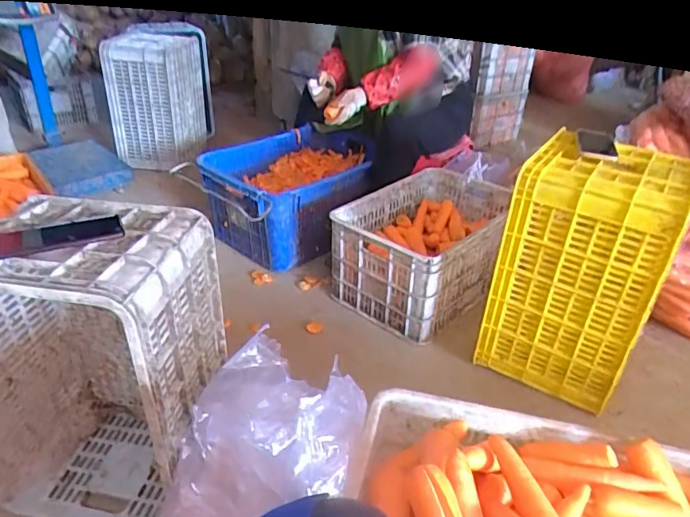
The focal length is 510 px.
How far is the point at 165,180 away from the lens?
6.444 feet

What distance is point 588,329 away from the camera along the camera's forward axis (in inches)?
42.34

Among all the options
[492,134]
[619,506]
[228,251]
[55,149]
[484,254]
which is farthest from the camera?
[492,134]

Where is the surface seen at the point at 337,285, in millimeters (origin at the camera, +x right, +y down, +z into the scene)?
(-21, 76, 1462)

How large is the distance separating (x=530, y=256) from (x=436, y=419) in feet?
1.47

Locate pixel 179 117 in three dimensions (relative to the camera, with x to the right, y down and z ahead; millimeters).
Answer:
(-703, -600, 2155)

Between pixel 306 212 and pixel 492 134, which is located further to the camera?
pixel 492 134

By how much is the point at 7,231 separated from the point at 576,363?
111.9 centimetres

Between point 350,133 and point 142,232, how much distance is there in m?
1.10

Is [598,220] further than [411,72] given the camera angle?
No

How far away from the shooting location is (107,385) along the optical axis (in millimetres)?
1082

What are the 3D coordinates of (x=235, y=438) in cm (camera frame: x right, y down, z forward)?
(-16.1, 26.6, 75.1)

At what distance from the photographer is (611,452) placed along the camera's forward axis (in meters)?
0.72

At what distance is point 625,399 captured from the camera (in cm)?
124.9

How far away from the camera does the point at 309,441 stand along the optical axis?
0.66 meters

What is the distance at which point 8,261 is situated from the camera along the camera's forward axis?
0.69 metres

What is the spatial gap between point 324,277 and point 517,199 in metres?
0.68

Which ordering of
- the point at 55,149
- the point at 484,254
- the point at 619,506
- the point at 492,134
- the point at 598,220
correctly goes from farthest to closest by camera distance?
1. the point at 492,134
2. the point at 55,149
3. the point at 484,254
4. the point at 598,220
5. the point at 619,506

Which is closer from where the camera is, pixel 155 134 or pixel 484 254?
pixel 484 254

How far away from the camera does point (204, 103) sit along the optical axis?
2.34m

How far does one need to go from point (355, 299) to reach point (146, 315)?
0.83 meters

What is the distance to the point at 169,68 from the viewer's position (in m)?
2.09

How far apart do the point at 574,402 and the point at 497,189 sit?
696 mm
